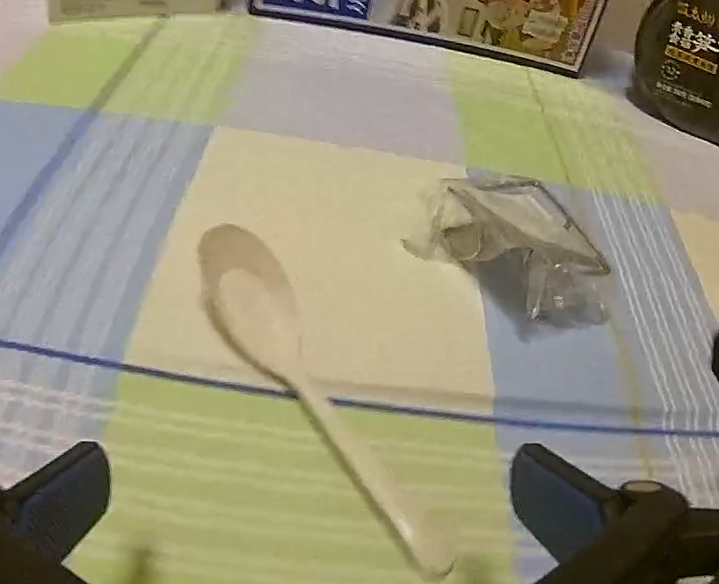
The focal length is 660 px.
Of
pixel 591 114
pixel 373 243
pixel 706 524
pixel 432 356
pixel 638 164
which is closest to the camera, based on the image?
pixel 706 524

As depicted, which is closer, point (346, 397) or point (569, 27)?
point (346, 397)

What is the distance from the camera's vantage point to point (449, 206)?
0.306m

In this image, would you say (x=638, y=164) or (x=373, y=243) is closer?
(x=373, y=243)

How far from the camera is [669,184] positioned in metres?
0.421

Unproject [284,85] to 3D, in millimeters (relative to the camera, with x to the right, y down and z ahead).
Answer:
(-46, -130, 398)

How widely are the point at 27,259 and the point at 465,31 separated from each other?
0.374 m

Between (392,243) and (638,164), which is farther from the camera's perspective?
(638,164)

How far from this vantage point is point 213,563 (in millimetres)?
187

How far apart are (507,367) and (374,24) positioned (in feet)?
1.046

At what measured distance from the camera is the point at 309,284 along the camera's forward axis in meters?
0.282

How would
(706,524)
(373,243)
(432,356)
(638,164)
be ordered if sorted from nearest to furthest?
(706,524) → (432,356) → (373,243) → (638,164)

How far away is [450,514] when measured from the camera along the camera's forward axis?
0.713ft

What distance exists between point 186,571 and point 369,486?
0.068 metres

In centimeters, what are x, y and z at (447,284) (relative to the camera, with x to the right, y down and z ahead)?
(4.0, -0.4, 30.0)

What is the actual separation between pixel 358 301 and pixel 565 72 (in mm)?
343

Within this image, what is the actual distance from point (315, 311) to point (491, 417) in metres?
0.084

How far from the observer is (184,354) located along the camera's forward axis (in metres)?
0.241

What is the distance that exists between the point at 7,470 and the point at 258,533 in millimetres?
86

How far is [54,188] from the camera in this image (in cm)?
28.9

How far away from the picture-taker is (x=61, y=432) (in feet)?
0.673

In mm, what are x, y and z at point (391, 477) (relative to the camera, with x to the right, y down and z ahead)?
(12, 65, 224)

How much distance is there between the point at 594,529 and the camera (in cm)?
9.8
